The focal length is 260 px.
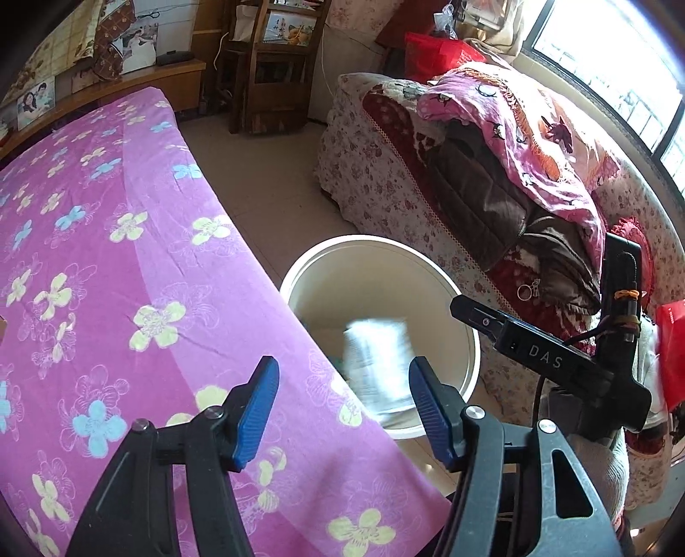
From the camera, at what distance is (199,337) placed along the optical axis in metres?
0.143

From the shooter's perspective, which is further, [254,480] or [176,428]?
[254,480]

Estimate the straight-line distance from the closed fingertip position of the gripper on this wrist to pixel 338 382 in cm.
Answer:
3.3

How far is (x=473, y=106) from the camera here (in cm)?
36.7

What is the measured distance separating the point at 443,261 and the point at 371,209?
27.7 cm

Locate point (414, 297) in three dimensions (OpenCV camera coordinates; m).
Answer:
(0.113, 0.005, 0.401)

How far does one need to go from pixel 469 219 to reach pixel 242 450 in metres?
0.532

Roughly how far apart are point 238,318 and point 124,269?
4.04 inches

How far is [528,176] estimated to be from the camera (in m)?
0.434

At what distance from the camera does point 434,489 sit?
12.9cm

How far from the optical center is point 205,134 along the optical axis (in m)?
1.027

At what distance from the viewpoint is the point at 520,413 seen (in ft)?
1.955

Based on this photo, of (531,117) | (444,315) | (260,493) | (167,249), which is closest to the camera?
(260,493)

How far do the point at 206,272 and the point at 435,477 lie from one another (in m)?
0.687

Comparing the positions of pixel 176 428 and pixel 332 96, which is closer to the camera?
pixel 176 428

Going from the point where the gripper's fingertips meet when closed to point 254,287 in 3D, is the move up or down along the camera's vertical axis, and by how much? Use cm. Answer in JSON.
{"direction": "up", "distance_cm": 3.9}

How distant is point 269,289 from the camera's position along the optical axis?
0.584 ft

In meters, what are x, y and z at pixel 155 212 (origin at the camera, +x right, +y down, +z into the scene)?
(-0.164, -0.072, 0.181)

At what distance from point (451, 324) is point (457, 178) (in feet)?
0.990

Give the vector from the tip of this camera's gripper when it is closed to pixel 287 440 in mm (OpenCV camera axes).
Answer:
(-30, 46, -4)

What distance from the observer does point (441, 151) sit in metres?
0.449

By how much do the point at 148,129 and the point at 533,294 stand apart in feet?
2.412

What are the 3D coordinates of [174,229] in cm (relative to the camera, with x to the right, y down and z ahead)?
(-13.6, -5.3, 17.8)

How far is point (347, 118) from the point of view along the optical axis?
0.661 metres

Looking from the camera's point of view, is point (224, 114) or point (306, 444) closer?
point (306, 444)

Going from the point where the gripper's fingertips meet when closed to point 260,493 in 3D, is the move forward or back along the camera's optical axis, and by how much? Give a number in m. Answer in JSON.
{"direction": "back", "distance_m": 0.025}

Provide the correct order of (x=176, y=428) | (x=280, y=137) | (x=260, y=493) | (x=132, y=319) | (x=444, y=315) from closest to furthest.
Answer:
(x=176, y=428) → (x=260, y=493) → (x=132, y=319) → (x=444, y=315) → (x=280, y=137)
